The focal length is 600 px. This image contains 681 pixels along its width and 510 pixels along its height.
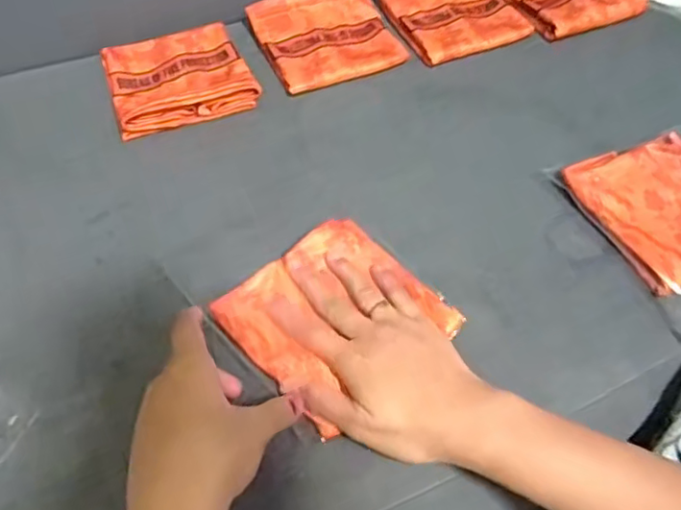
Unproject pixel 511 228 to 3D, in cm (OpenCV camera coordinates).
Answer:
(13.3, -2.1, 46.5)

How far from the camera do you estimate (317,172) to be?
19.73 inches

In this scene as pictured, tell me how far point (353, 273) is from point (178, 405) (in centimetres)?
16.5

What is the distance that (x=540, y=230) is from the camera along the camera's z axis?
0.464 metres

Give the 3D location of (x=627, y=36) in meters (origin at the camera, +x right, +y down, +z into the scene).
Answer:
(0.304, -0.232, 0.624)

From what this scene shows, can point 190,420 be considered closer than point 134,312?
Yes

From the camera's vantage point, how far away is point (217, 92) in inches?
20.30

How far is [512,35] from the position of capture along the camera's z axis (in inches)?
23.76

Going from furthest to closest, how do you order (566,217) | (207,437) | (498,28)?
(498,28)
(566,217)
(207,437)

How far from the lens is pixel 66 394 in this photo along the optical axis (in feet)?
1.247

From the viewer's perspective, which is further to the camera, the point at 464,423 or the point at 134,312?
the point at 134,312

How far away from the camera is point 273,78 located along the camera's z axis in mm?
561

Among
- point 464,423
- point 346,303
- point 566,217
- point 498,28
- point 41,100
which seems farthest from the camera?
point 498,28

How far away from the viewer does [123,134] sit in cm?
50.7

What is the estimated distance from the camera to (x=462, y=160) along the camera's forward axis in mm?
504

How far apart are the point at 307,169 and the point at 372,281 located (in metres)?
0.134

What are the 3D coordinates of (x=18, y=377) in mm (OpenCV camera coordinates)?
(-206, 78, 387)

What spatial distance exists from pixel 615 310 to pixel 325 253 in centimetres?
20.8

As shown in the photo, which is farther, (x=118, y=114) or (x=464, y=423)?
(x=118, y=114)

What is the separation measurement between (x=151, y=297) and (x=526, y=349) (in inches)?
10.33

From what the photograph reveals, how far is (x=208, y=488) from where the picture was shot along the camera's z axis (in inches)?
10.29

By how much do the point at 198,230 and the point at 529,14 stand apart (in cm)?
41.0

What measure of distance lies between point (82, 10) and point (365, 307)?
1.957 ft
